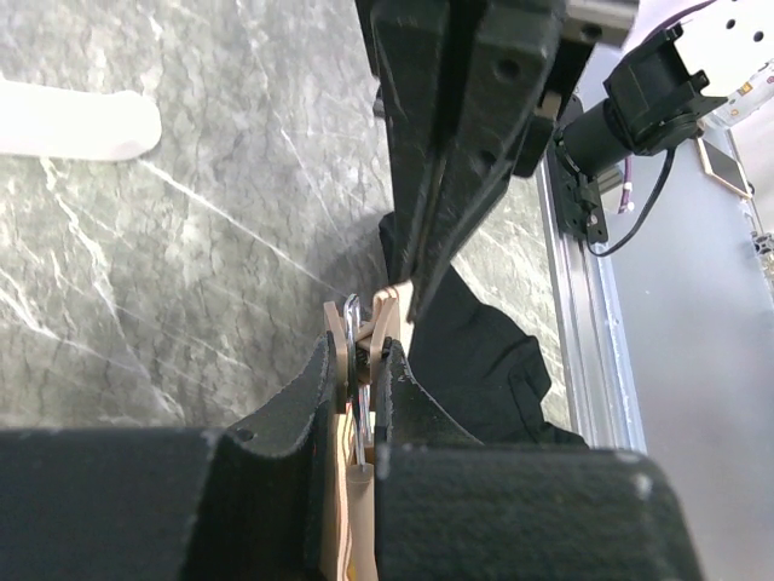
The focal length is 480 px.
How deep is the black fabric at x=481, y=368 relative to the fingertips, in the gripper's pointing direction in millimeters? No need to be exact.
98 millimeters
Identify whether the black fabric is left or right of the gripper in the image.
right
